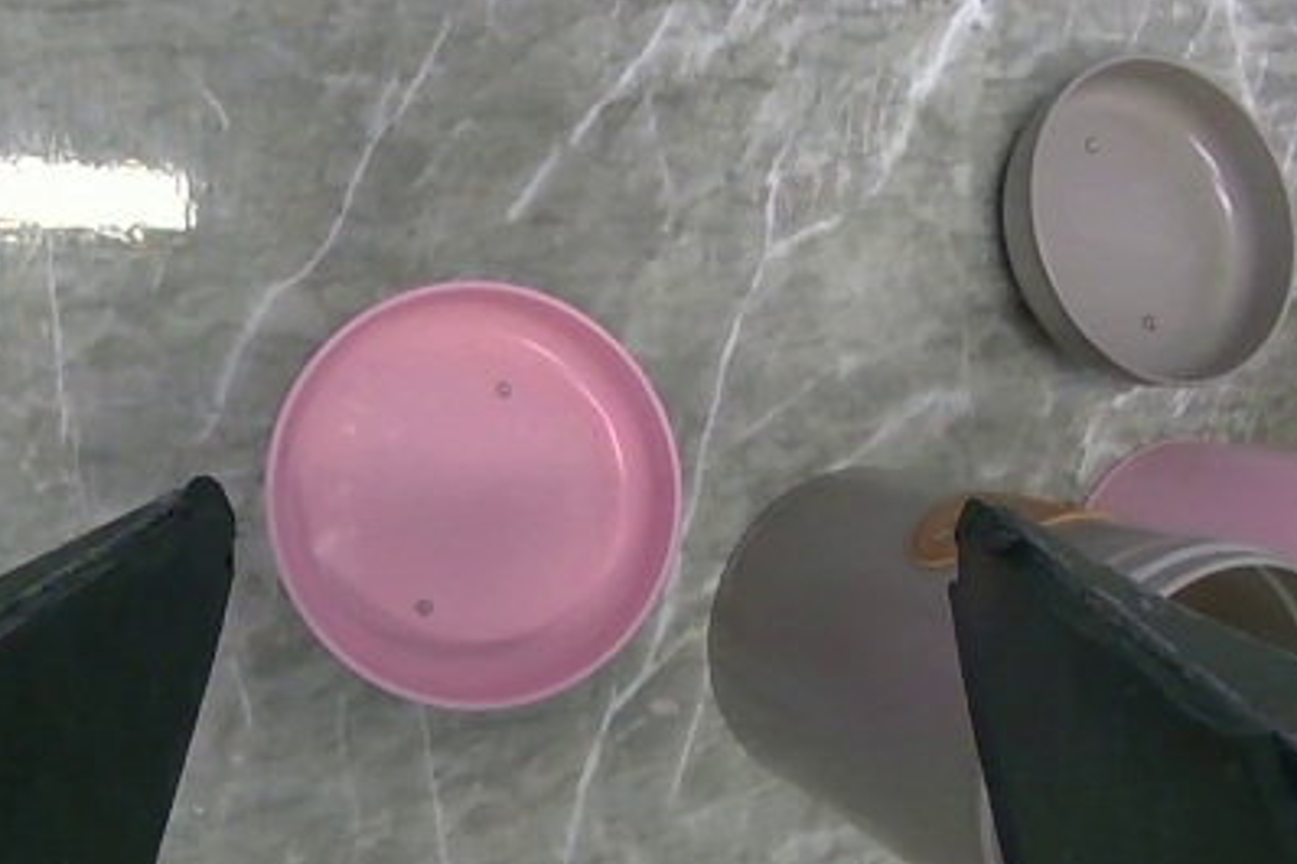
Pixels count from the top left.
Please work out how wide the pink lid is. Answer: 11.2 cm or so.
